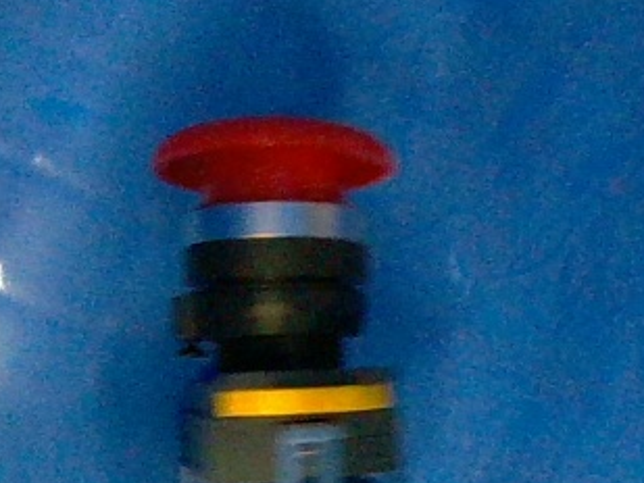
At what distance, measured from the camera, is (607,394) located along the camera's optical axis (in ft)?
0.615

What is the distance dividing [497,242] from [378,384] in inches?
2.46

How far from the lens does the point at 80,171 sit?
0.568ft

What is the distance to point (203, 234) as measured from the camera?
0.476 ft

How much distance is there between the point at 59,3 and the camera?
0.178m

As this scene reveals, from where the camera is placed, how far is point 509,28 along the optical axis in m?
0.197

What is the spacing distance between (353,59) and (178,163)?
0.057 meters

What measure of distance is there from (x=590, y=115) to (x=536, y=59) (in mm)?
19

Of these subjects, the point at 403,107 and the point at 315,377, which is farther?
the point at 403,107

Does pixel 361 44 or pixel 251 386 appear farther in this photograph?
pixel 361 44

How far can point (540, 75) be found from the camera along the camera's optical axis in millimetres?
198

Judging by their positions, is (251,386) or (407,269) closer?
(251,386)

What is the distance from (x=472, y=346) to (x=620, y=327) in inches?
1.51

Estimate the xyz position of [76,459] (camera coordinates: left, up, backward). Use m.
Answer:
(0.047, -0.042, -0.159)

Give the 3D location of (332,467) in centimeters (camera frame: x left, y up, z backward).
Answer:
(-0.2, -3.7, -13.2)

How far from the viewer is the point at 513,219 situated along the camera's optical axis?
191 mm

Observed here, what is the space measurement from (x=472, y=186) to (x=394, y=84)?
0.028 metres

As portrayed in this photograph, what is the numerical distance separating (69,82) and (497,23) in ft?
0.311

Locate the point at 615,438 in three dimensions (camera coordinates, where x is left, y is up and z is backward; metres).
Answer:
(-0.069, -0.046, -0.185)

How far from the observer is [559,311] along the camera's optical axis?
0.622 ft

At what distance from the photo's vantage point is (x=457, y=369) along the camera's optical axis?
18.1 cm
